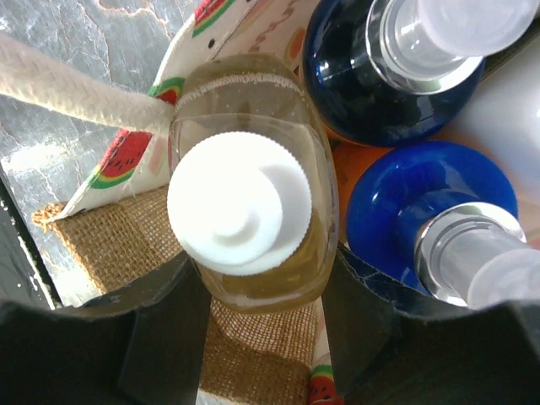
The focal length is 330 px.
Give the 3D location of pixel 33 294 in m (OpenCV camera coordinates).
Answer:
(-0.217, 0.084, 0.299)

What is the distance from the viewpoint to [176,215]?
7.8 centimetres

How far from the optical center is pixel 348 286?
90 mm

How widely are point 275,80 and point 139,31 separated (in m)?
0.185

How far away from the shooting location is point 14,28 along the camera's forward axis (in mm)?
246

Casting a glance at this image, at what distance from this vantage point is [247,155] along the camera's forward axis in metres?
0.076

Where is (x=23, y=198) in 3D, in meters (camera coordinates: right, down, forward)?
(-0.211, -0.004, 0.279)

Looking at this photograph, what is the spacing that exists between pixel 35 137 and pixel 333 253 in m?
0.273

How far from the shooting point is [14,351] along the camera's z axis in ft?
0.113

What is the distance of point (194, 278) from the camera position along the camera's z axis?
10.1cm

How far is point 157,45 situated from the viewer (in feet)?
0.773

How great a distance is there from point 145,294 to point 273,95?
0.213 feet

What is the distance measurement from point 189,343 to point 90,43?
24.3 centimetres

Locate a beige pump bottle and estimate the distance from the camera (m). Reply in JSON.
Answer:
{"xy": [246, 211], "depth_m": 0.075}

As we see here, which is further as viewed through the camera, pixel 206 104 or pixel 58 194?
pixel 58 194

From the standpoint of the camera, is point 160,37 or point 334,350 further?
point 160,37

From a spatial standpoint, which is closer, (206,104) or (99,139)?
(206,104)

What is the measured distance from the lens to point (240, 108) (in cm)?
9.4
